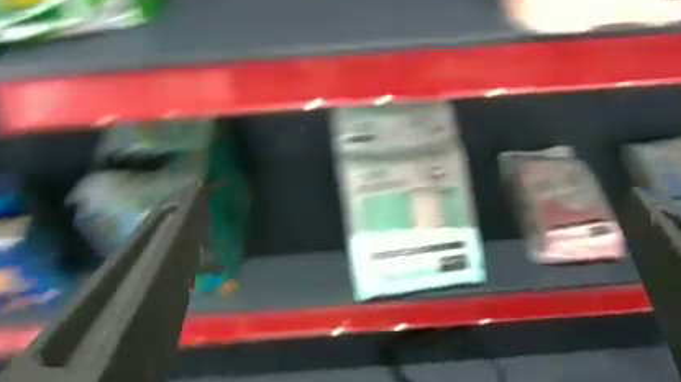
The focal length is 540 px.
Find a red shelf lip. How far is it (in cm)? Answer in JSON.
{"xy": [100, 99], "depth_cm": 42.2}
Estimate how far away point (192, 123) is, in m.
0.66
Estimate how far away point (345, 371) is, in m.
1.02
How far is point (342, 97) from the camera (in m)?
0.43
